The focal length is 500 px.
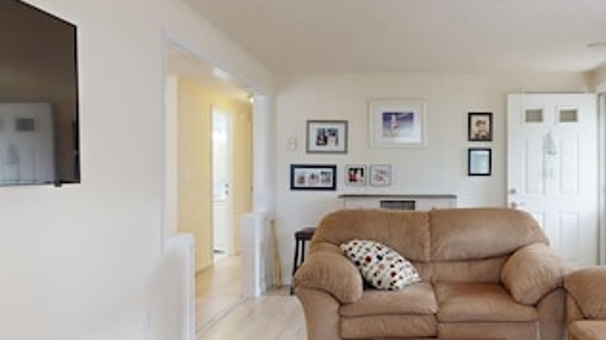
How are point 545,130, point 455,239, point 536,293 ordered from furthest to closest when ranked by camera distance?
point 545,130
point 455,239
point 536,293

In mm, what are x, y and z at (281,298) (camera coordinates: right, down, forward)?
(-147, 1229, 4839)

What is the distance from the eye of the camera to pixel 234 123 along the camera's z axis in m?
7.46

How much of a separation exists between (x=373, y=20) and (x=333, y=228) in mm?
1487

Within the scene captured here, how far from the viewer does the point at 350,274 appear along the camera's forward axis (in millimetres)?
2772

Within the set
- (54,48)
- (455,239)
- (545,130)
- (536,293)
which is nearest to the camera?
(54,48)

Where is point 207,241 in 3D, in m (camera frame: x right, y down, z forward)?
(-1.12, 0.91, 6.63)

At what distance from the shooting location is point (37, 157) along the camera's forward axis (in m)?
2.05

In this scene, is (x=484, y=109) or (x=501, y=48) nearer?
(x=501, y=48)

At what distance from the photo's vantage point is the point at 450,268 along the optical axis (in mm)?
3231

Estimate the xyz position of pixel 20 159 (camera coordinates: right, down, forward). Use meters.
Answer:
(-0.95, -0.04, 1.96)

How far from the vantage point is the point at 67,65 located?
2.23 meters

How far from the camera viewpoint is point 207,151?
6.62 metres

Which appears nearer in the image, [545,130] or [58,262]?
[58,262]

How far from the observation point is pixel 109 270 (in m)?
2.60

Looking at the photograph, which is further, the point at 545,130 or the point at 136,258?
the point at 545,130

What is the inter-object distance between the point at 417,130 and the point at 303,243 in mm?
1726

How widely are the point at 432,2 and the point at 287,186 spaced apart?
2973 mm

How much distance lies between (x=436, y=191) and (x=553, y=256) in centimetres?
261

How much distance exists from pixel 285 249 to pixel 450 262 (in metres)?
2.63

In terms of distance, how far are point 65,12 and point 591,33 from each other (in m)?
3.39

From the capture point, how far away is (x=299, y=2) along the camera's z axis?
3.20m

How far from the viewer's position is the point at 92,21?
2.49 m
